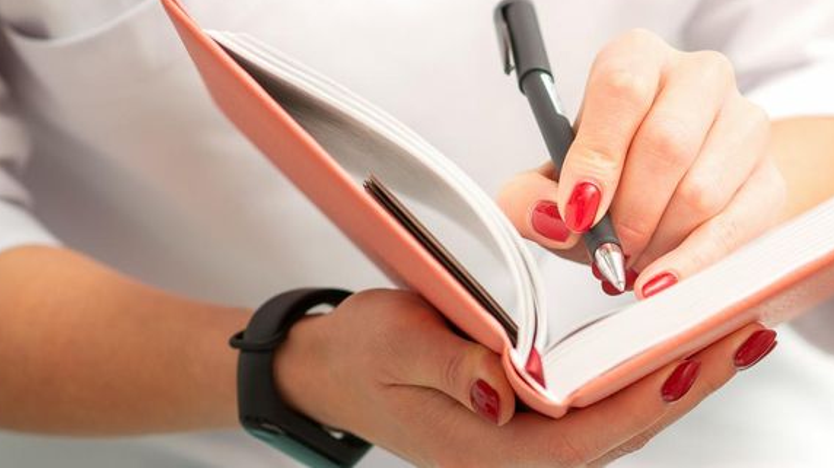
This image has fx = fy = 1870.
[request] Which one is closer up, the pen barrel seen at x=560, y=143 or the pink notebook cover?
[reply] The nearer one is the pink notebook cover.
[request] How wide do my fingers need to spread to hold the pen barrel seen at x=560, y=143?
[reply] Probably around 0.4 inches.
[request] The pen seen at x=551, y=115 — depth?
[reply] Its depth is about 28.0 inches.
